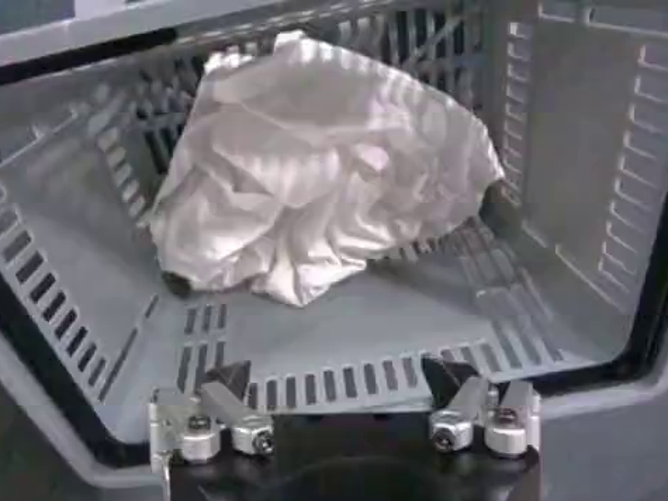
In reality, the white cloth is 26.2 cm wide.
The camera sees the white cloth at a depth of 36.2 cm.
